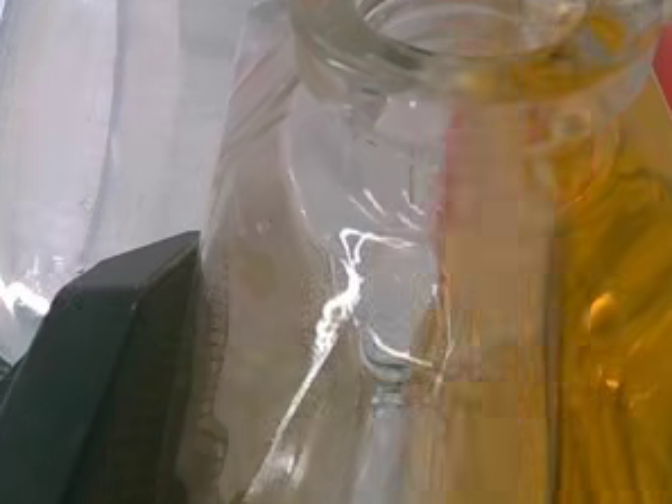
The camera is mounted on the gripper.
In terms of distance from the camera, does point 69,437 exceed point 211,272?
no
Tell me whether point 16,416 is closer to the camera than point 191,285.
yes
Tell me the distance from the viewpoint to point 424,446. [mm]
About 76 mm from the camera.
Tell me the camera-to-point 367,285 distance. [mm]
Close to 85 mm.
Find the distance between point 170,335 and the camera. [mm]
83 mm from the camera.
